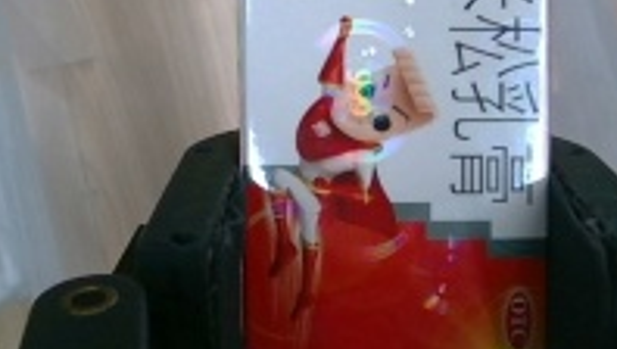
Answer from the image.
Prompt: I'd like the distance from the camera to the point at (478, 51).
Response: 8.7 cm

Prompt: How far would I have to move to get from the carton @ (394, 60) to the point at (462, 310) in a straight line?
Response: 3.4 cm

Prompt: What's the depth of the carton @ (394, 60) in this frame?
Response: 8.8 cm

